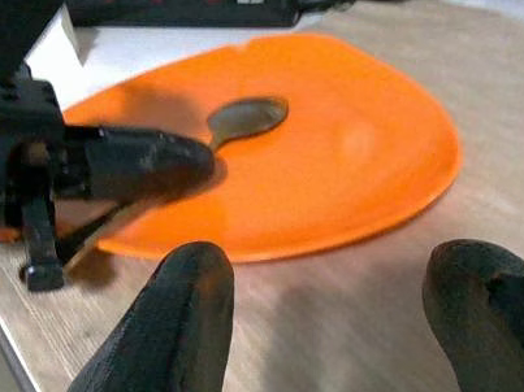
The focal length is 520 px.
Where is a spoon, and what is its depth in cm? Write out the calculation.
Pixel: (247, 116)
Endpoints: (209, 131), (286, 103)
Apparent size = √((286 − 209)² + (131 − 103)²) = 82 px
Physical size ≈ 4.9 cm
Distance = focal length × physical size / apparent size = 520 × 4.9 / 82 = 31.1 cm
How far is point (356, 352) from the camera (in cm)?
17.8
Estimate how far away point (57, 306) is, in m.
0.211
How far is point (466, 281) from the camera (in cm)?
8.4
